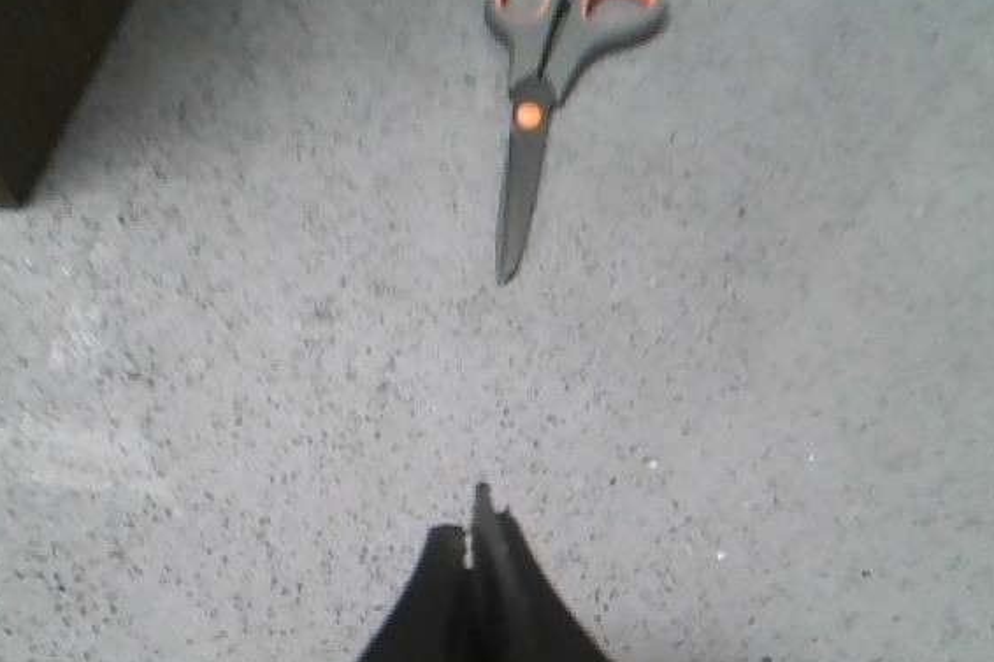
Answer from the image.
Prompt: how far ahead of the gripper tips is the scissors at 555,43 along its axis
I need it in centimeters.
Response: around 30.4 cm

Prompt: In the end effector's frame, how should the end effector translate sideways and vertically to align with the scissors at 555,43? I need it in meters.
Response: 0.036 m to the right, then 0.064 m up

